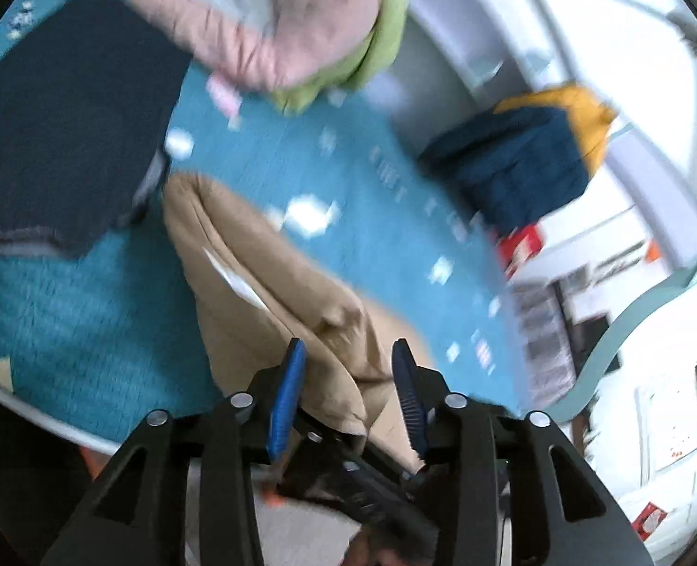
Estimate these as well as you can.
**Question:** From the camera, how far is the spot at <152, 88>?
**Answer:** 19.4 centimeters

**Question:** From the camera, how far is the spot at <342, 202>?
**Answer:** 54.6 centimeters

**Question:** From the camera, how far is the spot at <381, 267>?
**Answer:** 56.1 centimeters

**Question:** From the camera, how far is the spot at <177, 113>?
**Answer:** 30.5 centimeters

